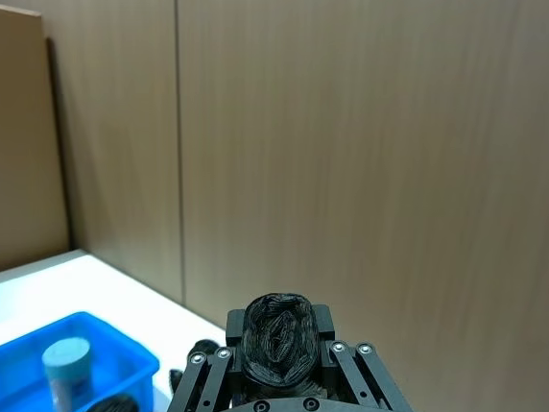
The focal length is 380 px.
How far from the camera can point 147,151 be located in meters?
0.648

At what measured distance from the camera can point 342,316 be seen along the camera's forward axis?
47.4 centimetres

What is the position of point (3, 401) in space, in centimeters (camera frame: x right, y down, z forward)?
(-33.0, 23.8, 45.4)

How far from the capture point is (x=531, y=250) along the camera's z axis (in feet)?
1.096

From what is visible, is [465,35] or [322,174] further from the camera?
[322,174]

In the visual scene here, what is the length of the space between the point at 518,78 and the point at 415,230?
0.541ft

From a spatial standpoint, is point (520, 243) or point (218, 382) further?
point (520, 243)

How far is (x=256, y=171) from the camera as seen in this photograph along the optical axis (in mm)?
511

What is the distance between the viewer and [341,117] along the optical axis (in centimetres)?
42.0

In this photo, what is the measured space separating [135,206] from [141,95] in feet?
0.672

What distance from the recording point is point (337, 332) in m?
0.483

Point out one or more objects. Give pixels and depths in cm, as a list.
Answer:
- pale blue lid (65, 375): 41.6 cm

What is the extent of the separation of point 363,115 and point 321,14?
0.121 m

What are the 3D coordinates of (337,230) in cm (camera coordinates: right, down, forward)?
(7.5, 2.9, 45.2)

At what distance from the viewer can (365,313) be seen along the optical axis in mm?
453

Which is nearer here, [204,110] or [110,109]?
[204,110]

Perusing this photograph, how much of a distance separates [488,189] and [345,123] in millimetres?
158

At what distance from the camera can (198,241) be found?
0.615m
